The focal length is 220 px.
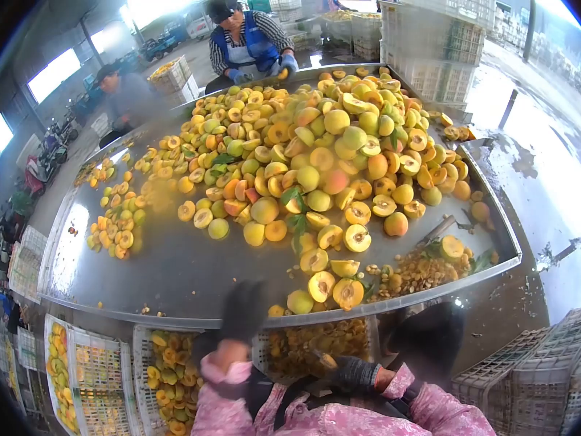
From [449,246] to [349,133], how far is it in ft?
1.114

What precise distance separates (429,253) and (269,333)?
0.563 m

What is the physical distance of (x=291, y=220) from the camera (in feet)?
1.704

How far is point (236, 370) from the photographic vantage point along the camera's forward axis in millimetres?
276

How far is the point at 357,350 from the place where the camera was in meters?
0.563

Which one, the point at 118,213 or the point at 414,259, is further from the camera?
the point at 118,213

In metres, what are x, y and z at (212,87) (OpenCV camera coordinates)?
(-0.494, -0.812, 1.165)

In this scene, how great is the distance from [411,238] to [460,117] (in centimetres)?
71.8

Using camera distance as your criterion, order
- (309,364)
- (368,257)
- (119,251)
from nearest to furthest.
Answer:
1. (368,257)
2. (309,364)
3. (119,251)

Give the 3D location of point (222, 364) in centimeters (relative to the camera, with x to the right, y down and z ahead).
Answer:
(-10.6, 22.1, 27.6)

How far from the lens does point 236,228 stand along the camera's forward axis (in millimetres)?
600

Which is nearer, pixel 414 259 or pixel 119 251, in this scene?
pixel 414 259

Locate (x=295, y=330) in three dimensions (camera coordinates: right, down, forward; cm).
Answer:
(1.2, 35.6, 64.9)

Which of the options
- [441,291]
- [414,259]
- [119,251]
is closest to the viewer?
[441,291]

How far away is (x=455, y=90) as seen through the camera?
2.828 feet

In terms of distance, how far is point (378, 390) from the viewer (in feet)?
0.995

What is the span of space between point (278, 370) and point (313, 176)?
0.601 metres

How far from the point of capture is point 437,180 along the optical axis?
0.512m

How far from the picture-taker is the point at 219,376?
26.2 cm

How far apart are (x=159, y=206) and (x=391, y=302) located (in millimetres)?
758

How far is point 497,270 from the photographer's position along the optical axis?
338mm

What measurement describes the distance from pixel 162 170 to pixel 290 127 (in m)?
0.535

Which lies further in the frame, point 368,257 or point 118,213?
point 118,213
